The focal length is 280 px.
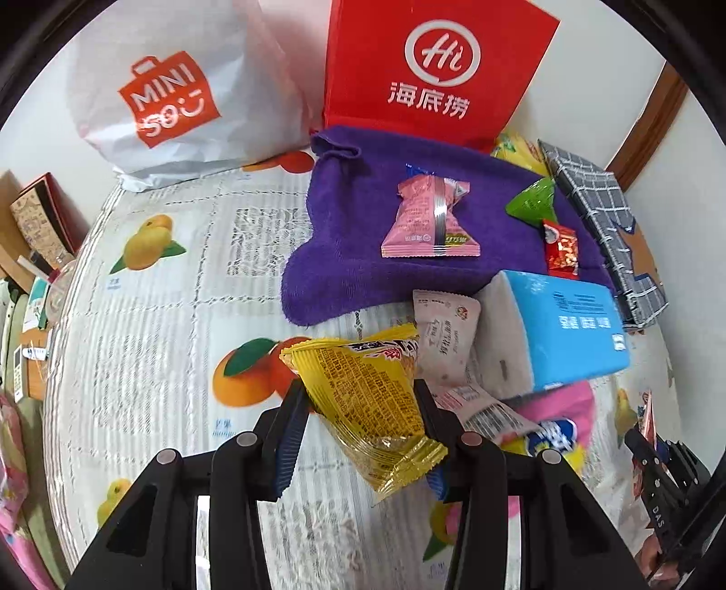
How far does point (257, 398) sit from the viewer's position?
166mm

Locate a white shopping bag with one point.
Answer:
[172, 91]

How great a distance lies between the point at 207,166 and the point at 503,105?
0.353 m

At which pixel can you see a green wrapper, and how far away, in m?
(531, 204), 0.267 m

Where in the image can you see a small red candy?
(561,247)

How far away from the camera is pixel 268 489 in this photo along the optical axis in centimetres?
6.1

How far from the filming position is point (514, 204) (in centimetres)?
28.2

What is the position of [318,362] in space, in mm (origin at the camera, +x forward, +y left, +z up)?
(110, 16, -19)

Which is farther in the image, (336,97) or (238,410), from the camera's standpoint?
(336,97)

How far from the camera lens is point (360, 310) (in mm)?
206

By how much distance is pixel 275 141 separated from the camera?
0.256m

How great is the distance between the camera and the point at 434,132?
27.8cm

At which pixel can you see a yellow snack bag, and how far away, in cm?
[363,390], 9.6 cm

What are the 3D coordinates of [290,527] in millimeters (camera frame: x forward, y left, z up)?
(131, 41, -131)

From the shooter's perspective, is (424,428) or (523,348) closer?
(424,428)

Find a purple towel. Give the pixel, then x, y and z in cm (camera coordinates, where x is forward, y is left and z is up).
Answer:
[354, 253], at (18.4, 0.2, 4.1)

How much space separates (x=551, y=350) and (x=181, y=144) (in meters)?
0.362

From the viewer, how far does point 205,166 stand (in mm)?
242

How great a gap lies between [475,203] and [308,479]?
1.045 ft

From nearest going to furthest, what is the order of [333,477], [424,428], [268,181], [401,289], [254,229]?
[424,428] < [333,477] < [401,289] < [254,229] < [268,181]

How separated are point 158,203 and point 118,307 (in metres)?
0.127

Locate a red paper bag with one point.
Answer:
(431,68)

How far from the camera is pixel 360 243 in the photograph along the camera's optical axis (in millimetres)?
201
